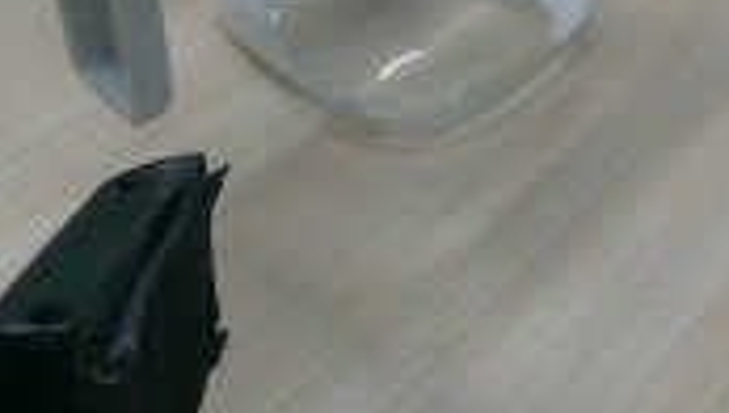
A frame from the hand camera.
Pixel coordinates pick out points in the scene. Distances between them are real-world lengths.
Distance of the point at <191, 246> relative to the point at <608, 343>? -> 84 mm.
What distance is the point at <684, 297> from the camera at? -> 157 mm.
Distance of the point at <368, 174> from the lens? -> 176 mm.
